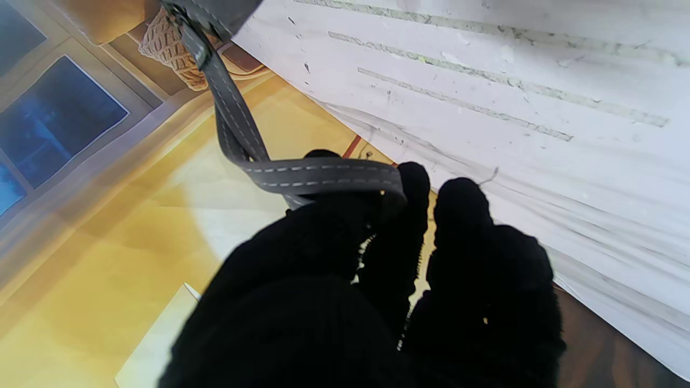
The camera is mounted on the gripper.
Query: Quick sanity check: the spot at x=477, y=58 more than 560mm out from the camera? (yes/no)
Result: No
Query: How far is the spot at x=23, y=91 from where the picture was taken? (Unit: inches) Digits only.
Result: 23.0
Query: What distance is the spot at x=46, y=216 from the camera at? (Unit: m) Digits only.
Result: 0.503
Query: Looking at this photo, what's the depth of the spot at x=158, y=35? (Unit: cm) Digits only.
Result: 62.8
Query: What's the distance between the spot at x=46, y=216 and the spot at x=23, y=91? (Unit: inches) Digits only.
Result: 11.5
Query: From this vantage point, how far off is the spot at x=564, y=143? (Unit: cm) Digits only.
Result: 25.5
